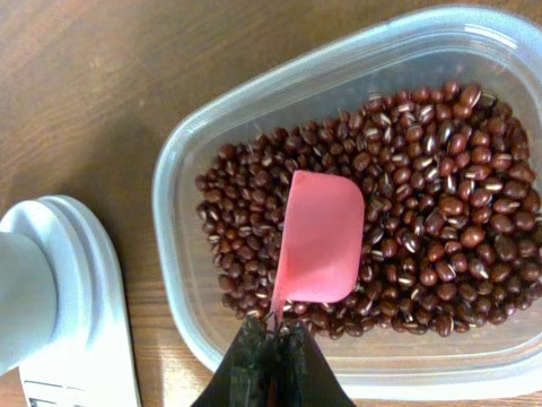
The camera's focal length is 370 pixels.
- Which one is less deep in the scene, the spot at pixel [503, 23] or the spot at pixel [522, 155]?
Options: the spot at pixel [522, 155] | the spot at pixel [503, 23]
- the spot at pixel [503, 23]
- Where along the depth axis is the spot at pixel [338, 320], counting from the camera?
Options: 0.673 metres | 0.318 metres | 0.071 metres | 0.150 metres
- 0.150 metres
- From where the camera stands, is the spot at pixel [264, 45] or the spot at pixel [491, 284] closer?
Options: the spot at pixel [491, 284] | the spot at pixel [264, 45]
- the spot at pixel [491, 284]
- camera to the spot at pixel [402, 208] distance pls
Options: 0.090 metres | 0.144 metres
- 0.144 metres
